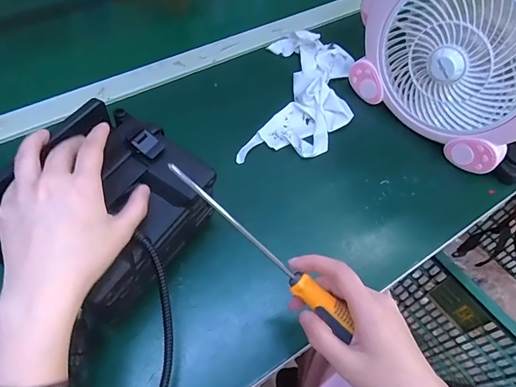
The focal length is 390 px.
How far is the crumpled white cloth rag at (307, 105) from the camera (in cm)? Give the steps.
Opposite edges: (301, 30), (302, 157)
Actual span ≈ 18.4 cm
Span in pixels = √((302 − 301)² + (157 − 30)²) = 127 px
Distance from the camera = focal length × actual span / span in pixels = 390 × 18.4 / 127 = 56.5 cm
